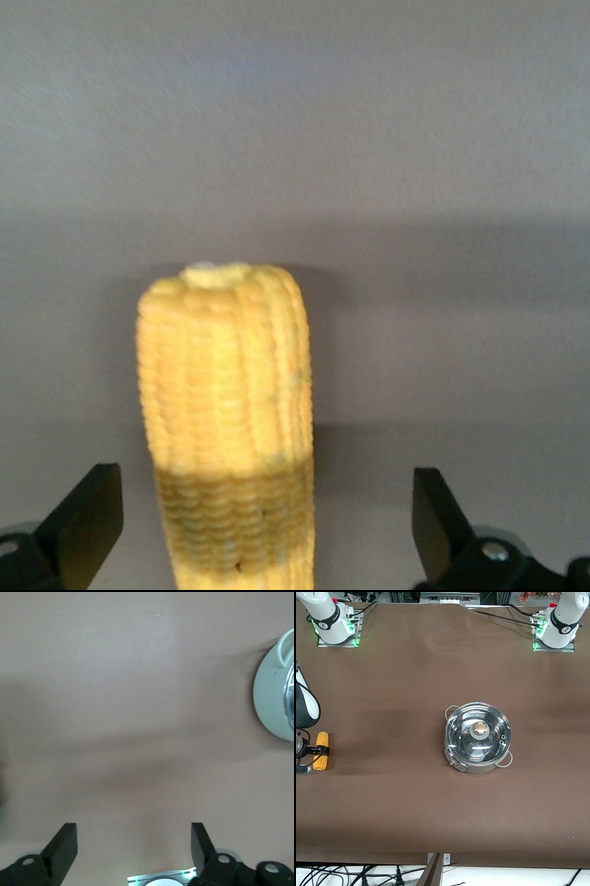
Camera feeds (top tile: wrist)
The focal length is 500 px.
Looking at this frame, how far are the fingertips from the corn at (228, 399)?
approximately 5.0 cm
